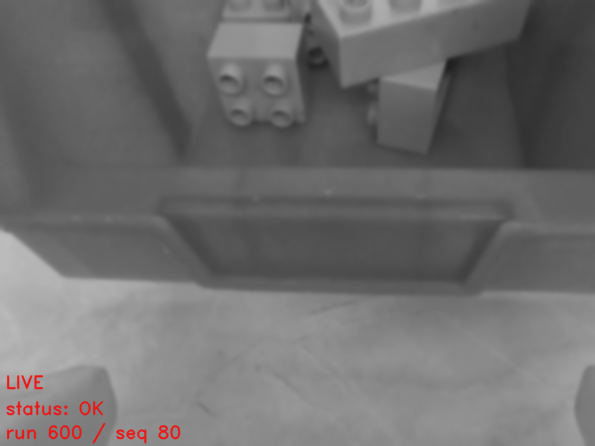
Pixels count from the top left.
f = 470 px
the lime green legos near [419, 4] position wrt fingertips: right 0.9 inches / up 2.7 inches / forward 3.3 inches
